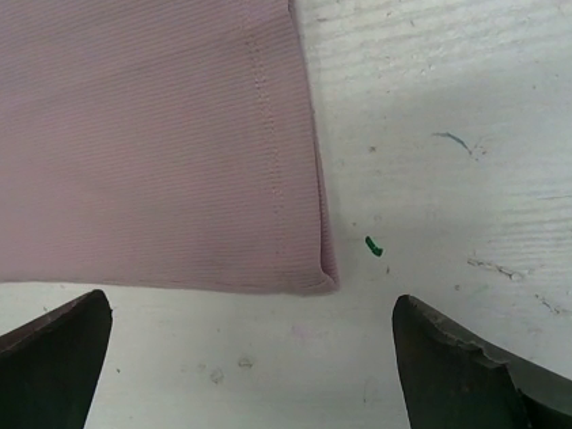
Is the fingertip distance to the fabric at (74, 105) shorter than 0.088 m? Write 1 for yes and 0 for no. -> 0
